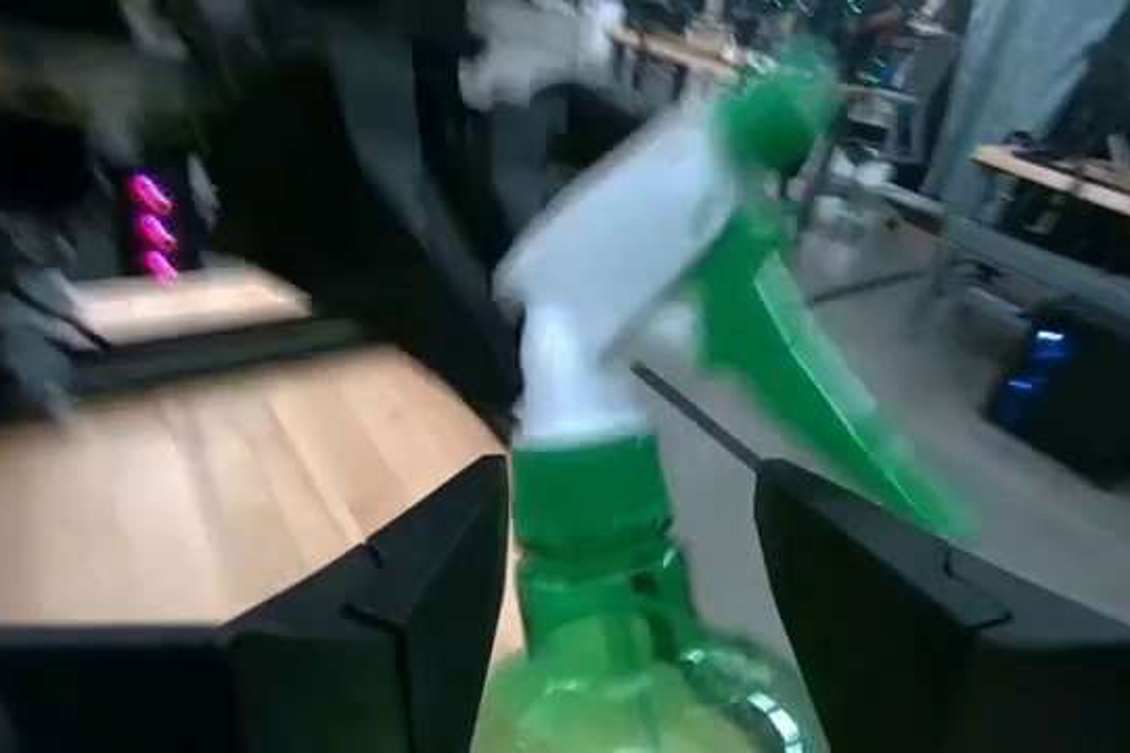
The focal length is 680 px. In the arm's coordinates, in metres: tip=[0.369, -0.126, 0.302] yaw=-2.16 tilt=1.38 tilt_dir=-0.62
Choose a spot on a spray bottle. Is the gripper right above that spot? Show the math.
Spray bottle: at (630, 607)
Spot straight below the gripper: (617, 573)
Offset right in the picture: about 0.003 m
Offset up in the picture: about -0.003 m
Picture right, in the arm's axes = (cos(yaw), sin(yaw)) = (cos(-2.16), sin(-2.16)) = (-0.556, -0.831)
Picture up, in the arm's axes = (-sin(yaw), cos(yaw)) = (0.831, -0.556)
Move = offset right * picture right + offset up * picture up = 0.003 * (-0.556, -0.831) + (-0.003) * (0.831, -0.556) = (-0.004, -0.001) m
Goal = tip + move = (0.369, -0.126) + (-0.004, -0.001) = (0.365, -0.127) m
Distance to move = sqrt((-0.004)^2 + (-0.001)^2) = 0.004 m
Lined up (within 0.02 m)? 0.004 < 0.02, so yes
